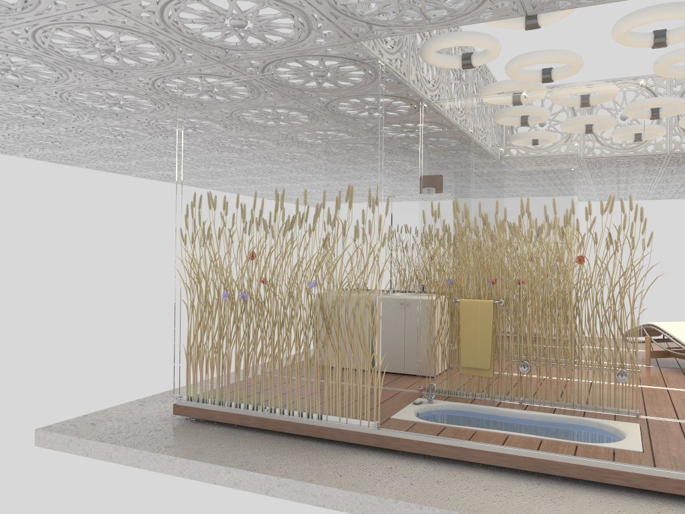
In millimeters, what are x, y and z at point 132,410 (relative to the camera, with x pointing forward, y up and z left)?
(5220, -1351, 1845)

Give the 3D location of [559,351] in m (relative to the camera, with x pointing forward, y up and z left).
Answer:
(4.82, -0.76, -1.76)

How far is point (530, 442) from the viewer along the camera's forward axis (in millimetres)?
3934

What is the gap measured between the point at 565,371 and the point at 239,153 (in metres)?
3.14

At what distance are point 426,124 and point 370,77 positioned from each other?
4.10 feet

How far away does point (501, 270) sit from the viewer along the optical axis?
16.4 feet

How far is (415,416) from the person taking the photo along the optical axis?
14.8 ft

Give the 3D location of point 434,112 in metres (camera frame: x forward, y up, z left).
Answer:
(5.27, 1.28, -0.82)

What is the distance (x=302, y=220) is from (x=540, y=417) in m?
2.39

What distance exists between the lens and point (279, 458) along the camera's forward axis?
13.3 feet

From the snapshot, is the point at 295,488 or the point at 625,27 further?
the point at 625,27

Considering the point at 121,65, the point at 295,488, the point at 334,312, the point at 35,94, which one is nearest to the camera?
the point at 295,488

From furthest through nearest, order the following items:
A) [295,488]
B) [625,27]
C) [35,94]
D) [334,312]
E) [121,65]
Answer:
1. [35,94]
2. [121,65]
3. [625,27]
4. [334,312]
5. [295,488]

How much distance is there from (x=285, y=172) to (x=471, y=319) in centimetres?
200

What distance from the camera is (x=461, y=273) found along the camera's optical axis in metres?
5.16

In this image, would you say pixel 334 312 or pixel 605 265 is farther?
pixel 605 265

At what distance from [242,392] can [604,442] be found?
2.65 metres

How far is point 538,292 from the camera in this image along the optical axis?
4.89 m

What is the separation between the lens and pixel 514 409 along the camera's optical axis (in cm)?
475

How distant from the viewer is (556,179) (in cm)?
483

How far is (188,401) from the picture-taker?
15.9ft

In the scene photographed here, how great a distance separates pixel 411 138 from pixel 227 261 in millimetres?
2935
